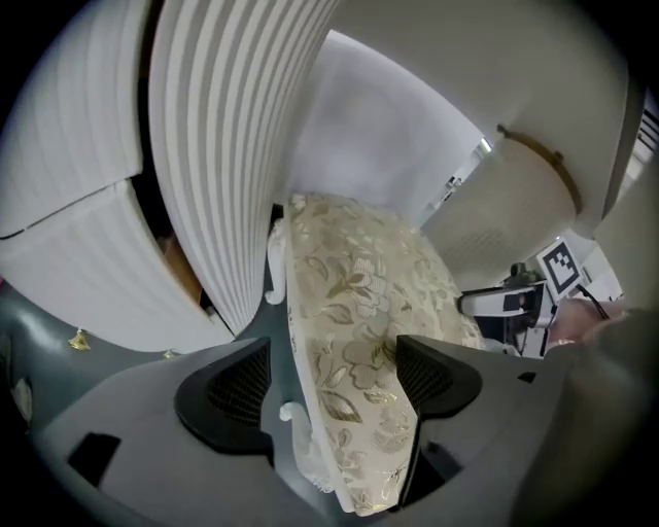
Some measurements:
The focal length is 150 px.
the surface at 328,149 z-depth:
0.48 m
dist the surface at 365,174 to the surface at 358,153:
0.09 m
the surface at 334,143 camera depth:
0.46 m
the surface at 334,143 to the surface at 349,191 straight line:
0.21 m
